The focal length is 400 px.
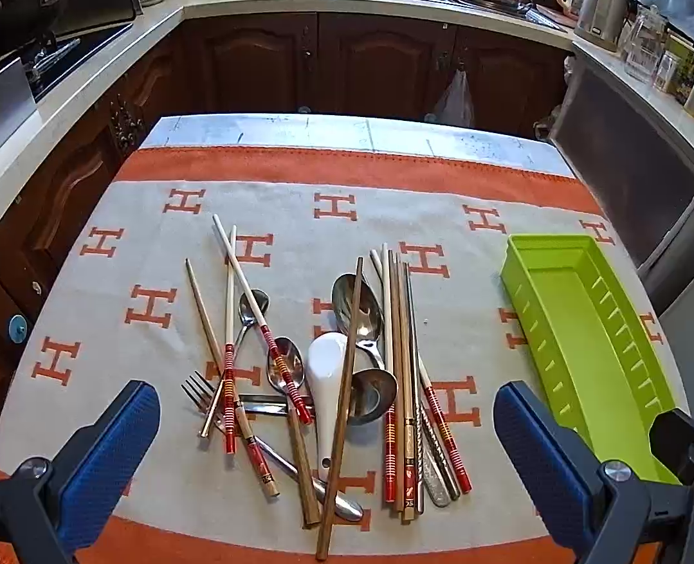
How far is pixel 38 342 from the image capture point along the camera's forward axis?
29.6 cm

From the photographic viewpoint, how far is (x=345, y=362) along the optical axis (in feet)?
0.968

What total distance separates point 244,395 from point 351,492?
11.0 cm

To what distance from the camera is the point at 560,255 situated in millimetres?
392

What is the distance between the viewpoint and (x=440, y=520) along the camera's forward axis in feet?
0.796

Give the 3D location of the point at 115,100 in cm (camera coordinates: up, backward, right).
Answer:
(33.1, -57.6, -41.8)

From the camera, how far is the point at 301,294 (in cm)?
36.0

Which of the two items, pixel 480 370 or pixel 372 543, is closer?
pixel 372 543

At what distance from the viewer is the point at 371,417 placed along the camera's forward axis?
0.264m

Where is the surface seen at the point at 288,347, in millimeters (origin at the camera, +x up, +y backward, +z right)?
(-53, -315, -47)

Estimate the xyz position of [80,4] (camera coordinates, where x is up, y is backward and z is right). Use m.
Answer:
(0.690, -0.629, -0.651)

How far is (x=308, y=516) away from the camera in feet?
0.777

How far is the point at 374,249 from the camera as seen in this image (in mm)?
402

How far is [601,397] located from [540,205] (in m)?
0.270

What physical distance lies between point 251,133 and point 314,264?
27.3cm

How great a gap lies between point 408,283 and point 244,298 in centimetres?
15.1

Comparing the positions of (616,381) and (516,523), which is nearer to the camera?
(516,523)

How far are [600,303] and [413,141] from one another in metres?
0.345

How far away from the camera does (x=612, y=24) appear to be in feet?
2.657

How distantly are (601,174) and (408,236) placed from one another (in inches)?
30.21

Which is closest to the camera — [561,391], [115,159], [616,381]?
[561,391]

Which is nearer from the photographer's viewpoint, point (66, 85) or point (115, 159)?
point (66, 85)

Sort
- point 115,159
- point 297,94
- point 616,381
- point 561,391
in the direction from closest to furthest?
point 561,391, point 616,381, point 115,159, point 297,94
